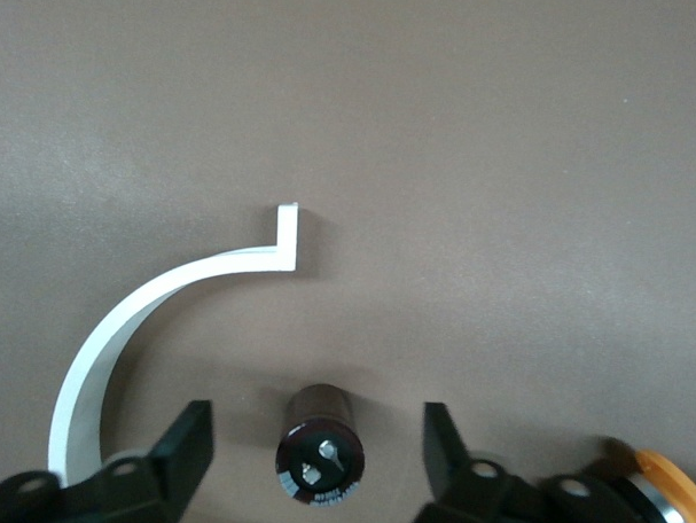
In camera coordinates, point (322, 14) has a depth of 7.7 in.
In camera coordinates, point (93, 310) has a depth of 7.4 in.
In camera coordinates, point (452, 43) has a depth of 7.8 in.
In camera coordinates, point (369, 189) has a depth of 7.7 in.
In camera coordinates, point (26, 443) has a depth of 7.3 in.
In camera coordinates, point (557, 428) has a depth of 7.8 in.
